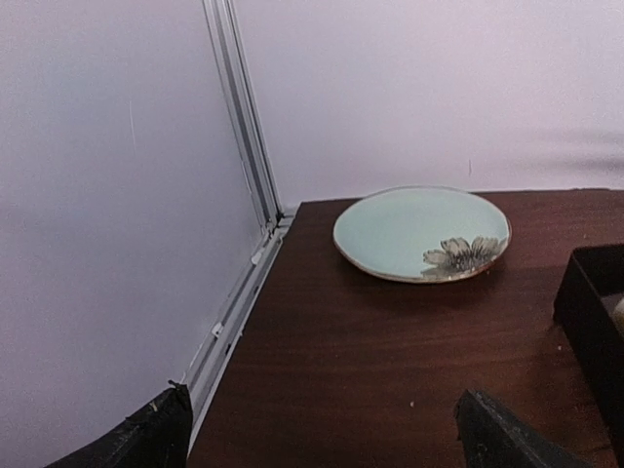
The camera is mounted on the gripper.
### What's nearer the camera in this picture, point column 249, row 447 or point column 241, row 154?
point column 249, row 447

### How far off is point column 272, row 322 from whoever took this picture?
approximately 29.3 cm

### Depth estimate for point column 97, row 102, please.
approximately 20.2 cm

### i need the depth for point column 495, row 422
approximately 6.9 cm

### Compute the depth of point column 118, row 418 in camera coordinates.
approximately 20.0 cm

### How far from the camera would you say point column 140, row 127 is?
approximately 25.4 cm

### how far away is point column 140, row 127 from point column 272, row 322
approximately 21.7 cm

